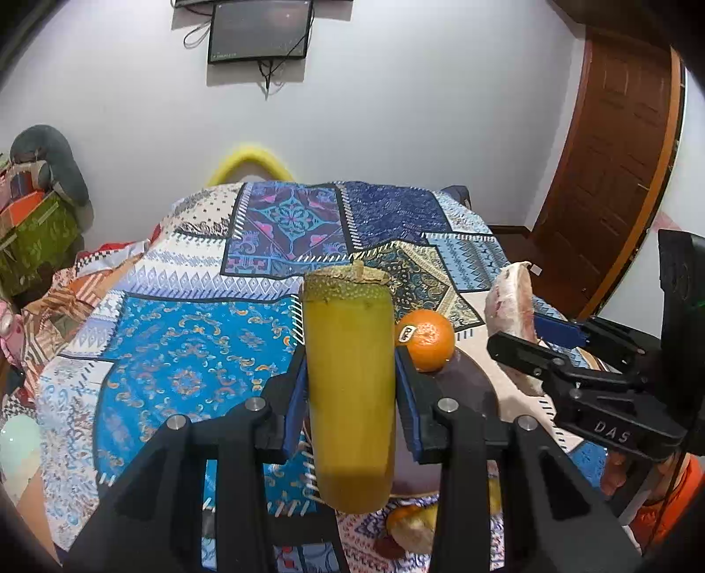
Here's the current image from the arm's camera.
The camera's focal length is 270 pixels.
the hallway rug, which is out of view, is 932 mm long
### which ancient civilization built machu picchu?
the inca civilization built machu picchu.

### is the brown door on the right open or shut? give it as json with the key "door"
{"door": "open"}

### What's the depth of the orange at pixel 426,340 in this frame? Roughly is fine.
26 centimeters.

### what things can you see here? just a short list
patchwork bedspread, orange, plate, yellow-green cylinder, grippers, wall screen, door

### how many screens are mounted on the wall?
there is one screen on the wall.

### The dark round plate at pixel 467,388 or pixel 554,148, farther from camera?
Pixel 554,148.

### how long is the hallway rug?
932 mm

